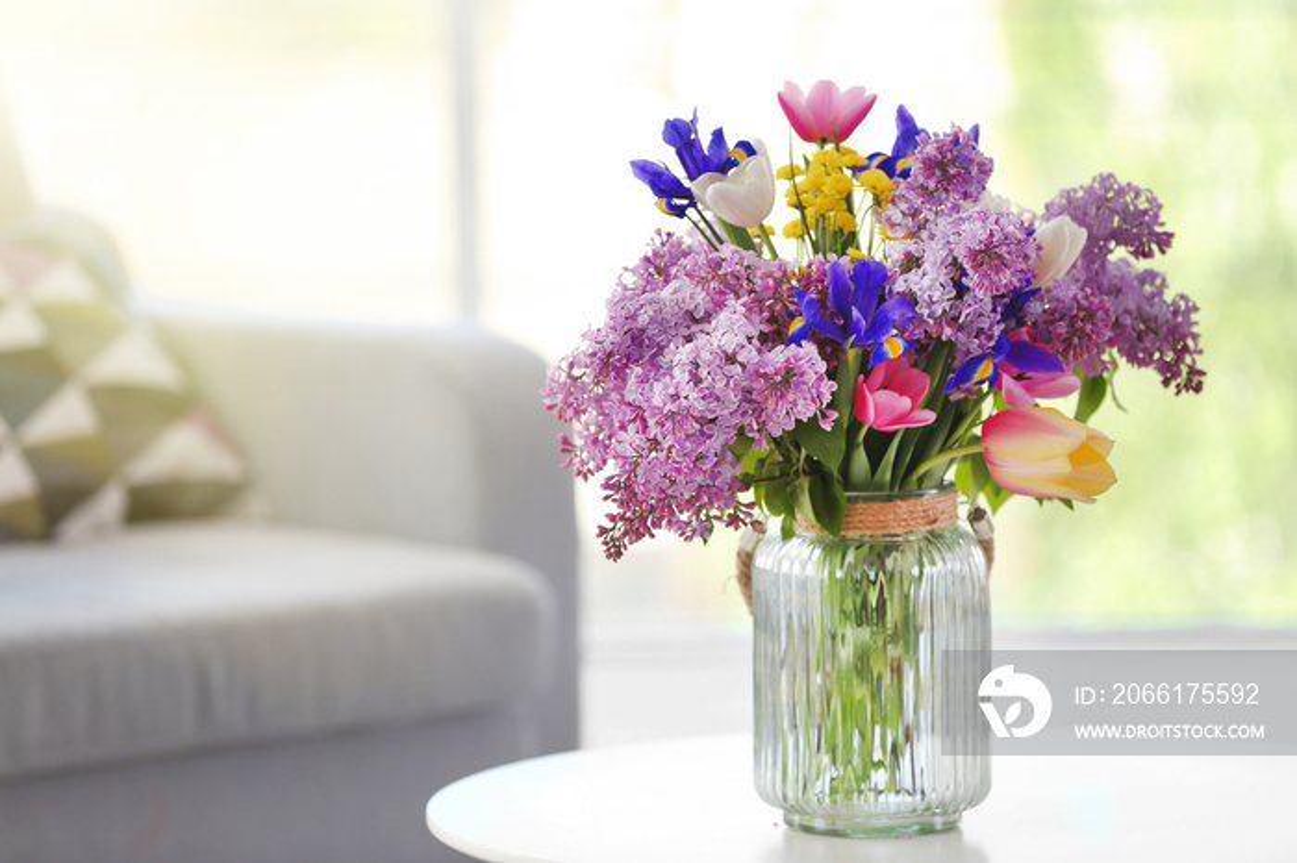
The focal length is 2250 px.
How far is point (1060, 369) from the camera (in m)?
1.346
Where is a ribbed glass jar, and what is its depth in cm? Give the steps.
Location: (871, 673)
Edge pixels: (864, 836), (879, 495)
Size in pixels = √((879 - 864)² + (836 - 495)²) = 341 px
Physical size ≈ 21.0 cm
Depth = focal length · physical size / size in pixels = 2250 · 21.0 / 341 = 138.6 cm
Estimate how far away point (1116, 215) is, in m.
1.481
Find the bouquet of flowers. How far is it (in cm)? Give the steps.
Location: (860, 332)
Edge pixels: (549, 382), (1188, 299)
Size in pixels = √((1188 - 549)² + (382 - 299)²) = 644 px
Physical size ≈ 38.6 cm
Depth = focal length · physical size / size in pixels = 2250 · 38.6 / 644 = 134.9 cm
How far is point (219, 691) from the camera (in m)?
1.908
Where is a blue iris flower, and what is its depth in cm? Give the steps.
Location: (856, 312)
Edge pixels: (797, 300), (912, 321)
Size in pixels = √((912 - 797)² + (321 - 300)²) = 117 px
Physical size ≈ 6.8 cm
Depth = focal length · physical size / size in pixels = 2250 · 6.8 / 117 = 130.8 cm
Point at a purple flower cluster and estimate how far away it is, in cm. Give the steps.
Location: (684, 387)
Edge pixels: (606, 550), (747, 254)
Size in pixels = √((747 - 606)² + (550 - 254)²) = 328 px
Physical size ≈ 19.2 cm
Depth = focal length · physical size / size in pixels = 2250 · 19.2 / 328 = 131.7 cm
